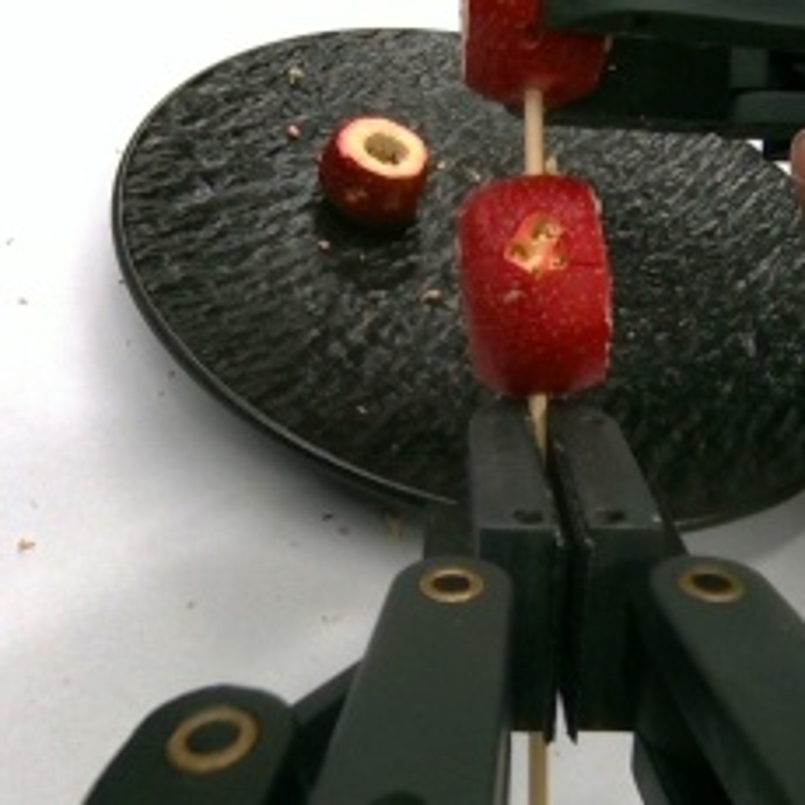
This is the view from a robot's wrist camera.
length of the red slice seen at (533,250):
1.0 inches
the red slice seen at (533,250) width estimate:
0.7 inches
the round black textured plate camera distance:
7.2 inches
